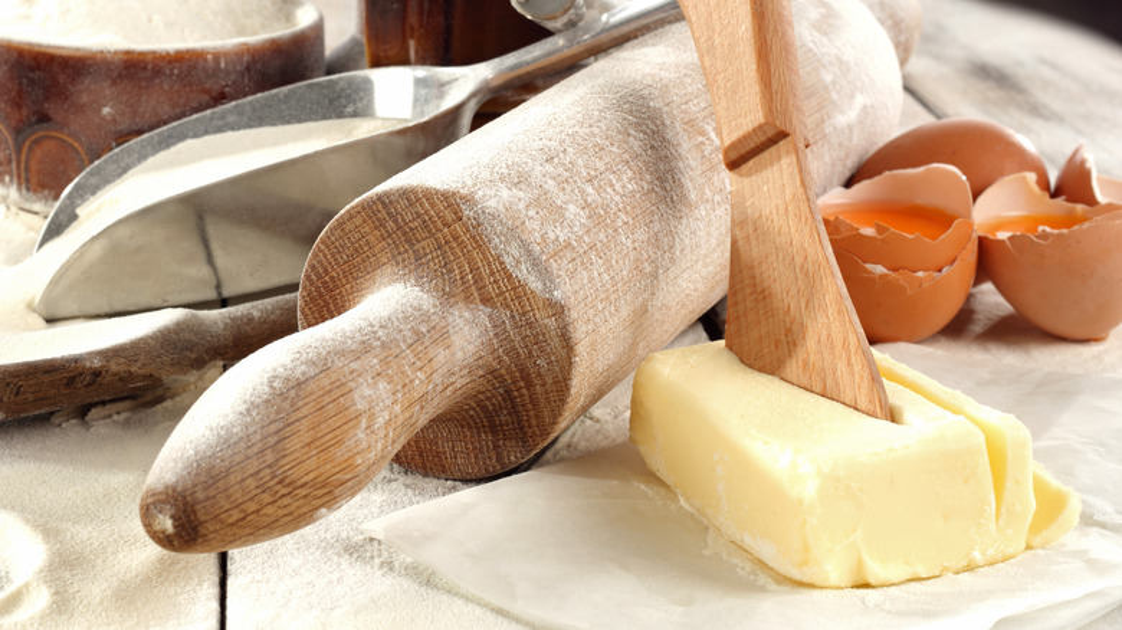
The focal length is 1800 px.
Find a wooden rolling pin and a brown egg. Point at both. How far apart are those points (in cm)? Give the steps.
Wooden rolling pin: at (492, 291), depth ≈ 40.5 cm
Brown egg: at (960, 153), depth ≈ 55.9 cm
Difference in the image plane ≈ 14.6 cm
Depth difference = 55.9 - 40.5 = 15.4 cm
Straight-line distance = √(difference in the image plane² + depth difference²) = √(14.6² + 15.4²) = 21.2 cm
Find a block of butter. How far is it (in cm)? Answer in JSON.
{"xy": [843, 471], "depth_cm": 37.7}
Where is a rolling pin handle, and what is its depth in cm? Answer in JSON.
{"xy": [343, 435], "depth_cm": 36.5}
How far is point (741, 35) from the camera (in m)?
0.416
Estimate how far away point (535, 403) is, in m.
0.420
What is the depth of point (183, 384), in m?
0.470
